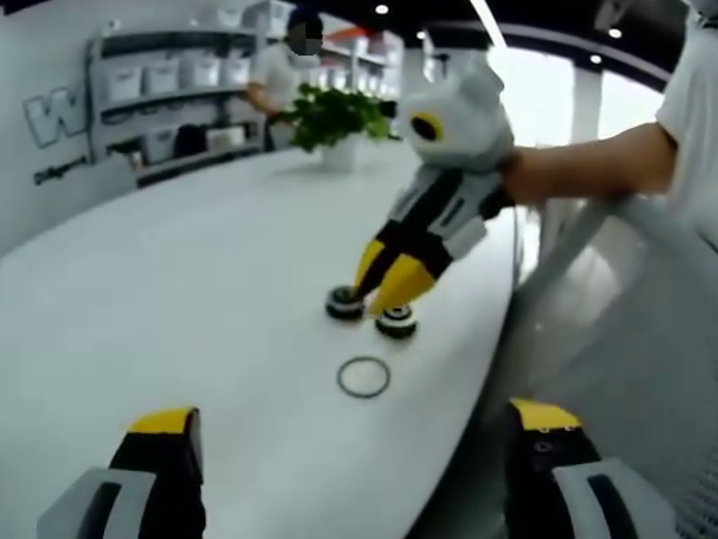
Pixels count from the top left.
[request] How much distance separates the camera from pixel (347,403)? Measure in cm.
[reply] 21.3 centimeters
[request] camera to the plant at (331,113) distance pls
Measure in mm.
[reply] 801 millimeters
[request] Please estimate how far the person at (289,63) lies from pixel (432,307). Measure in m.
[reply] 1.584 meters
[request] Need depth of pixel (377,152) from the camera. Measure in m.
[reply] 1.335 meters
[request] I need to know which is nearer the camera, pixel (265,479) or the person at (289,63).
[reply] pixel (265,479)
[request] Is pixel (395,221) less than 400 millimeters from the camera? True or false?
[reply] true
